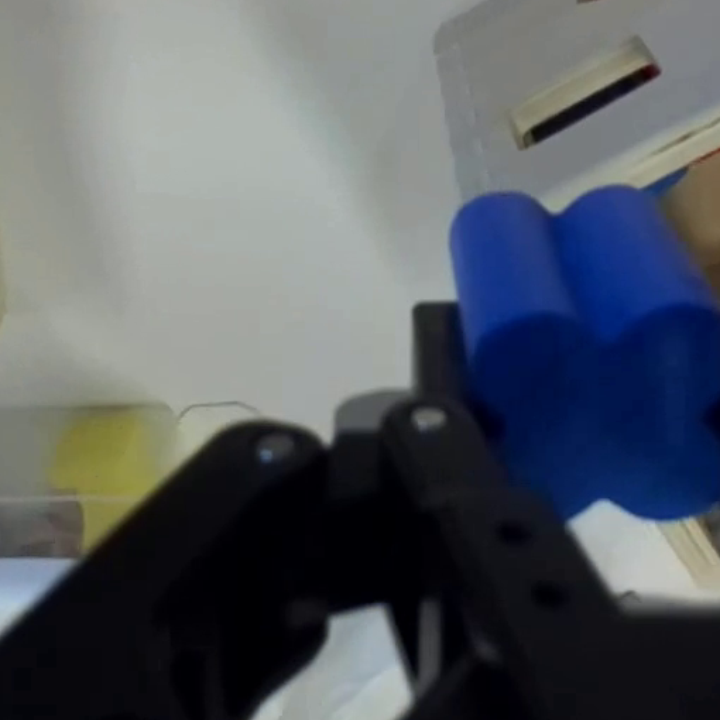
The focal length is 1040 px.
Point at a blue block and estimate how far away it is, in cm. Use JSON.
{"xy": [595, 325], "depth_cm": 14.1}
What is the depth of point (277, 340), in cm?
42.2
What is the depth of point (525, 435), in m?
0.141
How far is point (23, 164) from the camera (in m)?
0.380
